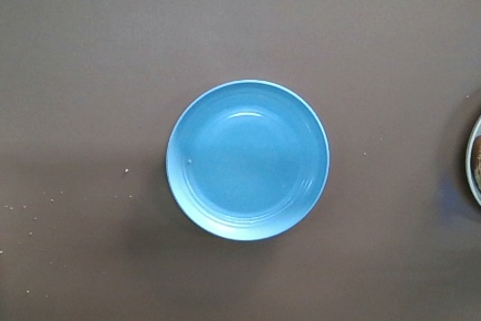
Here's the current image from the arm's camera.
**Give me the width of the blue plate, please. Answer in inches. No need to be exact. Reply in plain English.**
Somewhere near 8 in.

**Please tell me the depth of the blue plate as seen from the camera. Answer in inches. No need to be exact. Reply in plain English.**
21 in, roughly.

